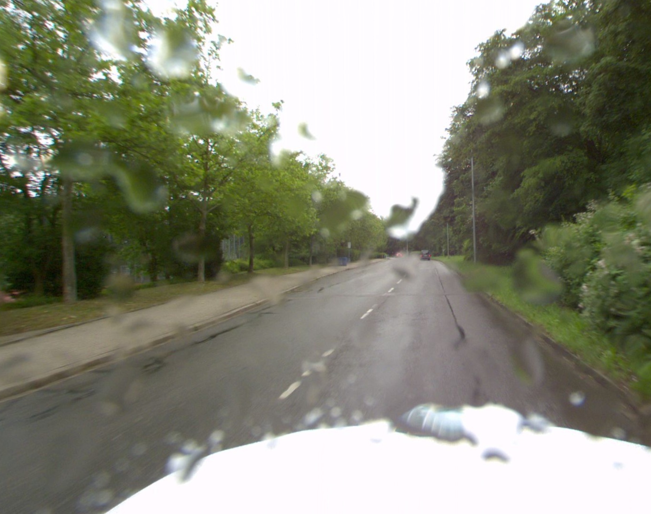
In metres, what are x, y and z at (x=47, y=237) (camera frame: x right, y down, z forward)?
(-7.59, -0.57, 15.13)

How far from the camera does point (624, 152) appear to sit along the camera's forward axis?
600 inches

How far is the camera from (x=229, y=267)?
37196mm

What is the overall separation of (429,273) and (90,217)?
20631mm

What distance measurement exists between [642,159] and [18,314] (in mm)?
17254

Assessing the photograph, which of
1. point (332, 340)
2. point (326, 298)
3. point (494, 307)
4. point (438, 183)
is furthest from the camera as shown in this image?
point (438, 183)

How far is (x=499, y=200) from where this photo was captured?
26.1 metres

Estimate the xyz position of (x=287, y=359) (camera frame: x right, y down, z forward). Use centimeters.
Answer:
(-46, 143, 681)

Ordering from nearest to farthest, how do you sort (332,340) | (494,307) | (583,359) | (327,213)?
(583,359) < (332,340) < (494,307) < (327,213)

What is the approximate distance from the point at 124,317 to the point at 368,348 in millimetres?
7670

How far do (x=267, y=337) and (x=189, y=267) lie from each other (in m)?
20.7

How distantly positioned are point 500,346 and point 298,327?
4.28 m

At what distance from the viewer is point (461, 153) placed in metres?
22.8

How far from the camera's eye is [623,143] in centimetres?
1390

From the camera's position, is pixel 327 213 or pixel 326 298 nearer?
pixel 326 298

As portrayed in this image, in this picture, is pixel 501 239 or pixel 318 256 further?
pixel 318 256

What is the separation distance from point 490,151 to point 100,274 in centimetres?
1841

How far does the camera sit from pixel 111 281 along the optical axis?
19014 millimetres

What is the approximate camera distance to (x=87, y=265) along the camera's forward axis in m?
17.3

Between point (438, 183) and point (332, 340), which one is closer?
point (332, 340)

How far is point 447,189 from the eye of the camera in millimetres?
36752

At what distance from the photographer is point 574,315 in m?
7.37

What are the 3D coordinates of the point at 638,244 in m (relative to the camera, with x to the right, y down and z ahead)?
(4.02, -0.16, 5.20)
